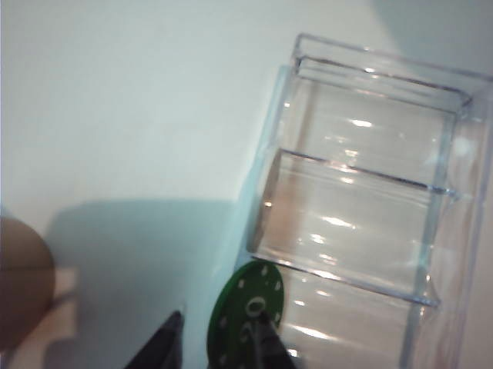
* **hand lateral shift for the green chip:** 1 centimeter right
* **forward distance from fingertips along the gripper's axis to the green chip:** 2 centimeters
